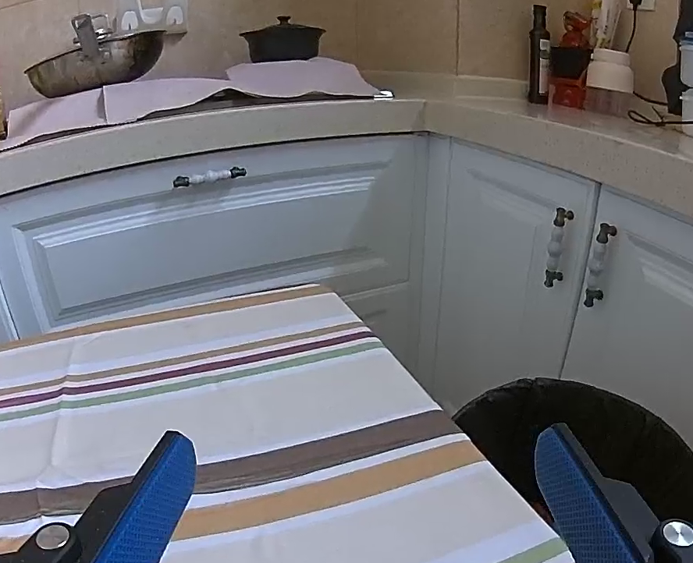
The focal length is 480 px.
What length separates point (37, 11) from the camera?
2.946ft

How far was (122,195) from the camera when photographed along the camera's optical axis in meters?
0.693

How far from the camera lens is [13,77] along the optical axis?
94.2cm

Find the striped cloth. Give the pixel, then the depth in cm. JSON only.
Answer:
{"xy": [189, 390], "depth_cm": 37.5}

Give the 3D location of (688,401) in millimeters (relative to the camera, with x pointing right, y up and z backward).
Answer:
(422, -143, -467)

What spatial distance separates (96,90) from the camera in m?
0.766

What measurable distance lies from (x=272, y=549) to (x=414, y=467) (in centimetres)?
10.7

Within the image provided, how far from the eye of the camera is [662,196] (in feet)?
1.457

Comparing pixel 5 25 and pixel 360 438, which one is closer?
pixel 360 438

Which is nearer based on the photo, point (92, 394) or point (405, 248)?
point (92, 394)

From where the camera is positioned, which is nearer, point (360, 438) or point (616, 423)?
point (360, 438)

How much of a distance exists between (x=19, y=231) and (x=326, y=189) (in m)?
0.538

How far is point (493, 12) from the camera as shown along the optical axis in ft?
2.924

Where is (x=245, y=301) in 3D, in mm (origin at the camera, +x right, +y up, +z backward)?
(-111, -21, -518)

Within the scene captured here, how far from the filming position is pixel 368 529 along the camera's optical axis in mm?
251

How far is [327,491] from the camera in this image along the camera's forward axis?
10.98 inches

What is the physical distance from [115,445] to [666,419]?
0.618m

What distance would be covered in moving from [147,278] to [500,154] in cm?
61.6
